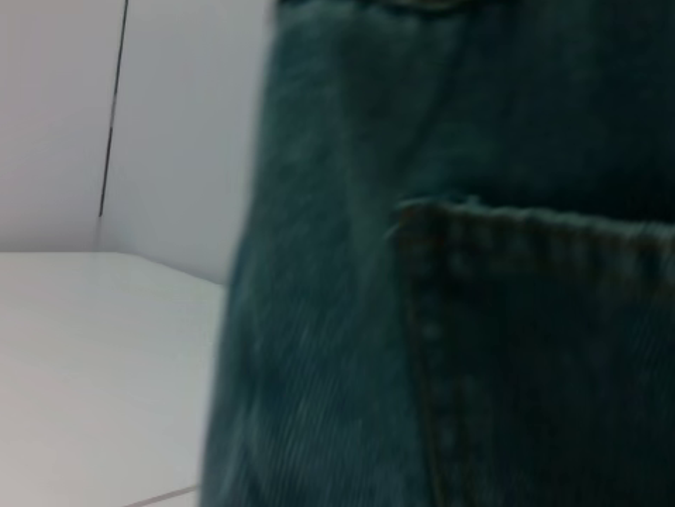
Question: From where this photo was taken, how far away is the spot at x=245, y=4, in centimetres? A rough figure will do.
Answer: Around 102 centimetres

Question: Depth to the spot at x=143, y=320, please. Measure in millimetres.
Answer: Around 804 millimetres

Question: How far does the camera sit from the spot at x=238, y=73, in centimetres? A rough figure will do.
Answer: Around 103 centimetres

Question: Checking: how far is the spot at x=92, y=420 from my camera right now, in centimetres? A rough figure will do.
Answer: Around 55 centimetres

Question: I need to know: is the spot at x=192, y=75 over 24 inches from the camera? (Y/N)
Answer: Y

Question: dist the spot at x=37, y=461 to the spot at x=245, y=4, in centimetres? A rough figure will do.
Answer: Around 68 centimetres

